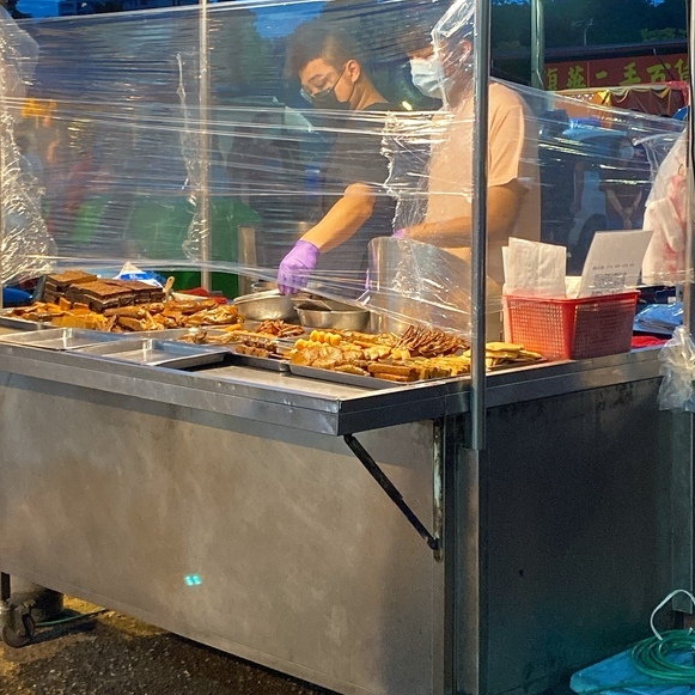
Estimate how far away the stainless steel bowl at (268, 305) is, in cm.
413.5
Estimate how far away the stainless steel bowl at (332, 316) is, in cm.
382.8
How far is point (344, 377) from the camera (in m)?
3.170
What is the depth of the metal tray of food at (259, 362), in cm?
347.6
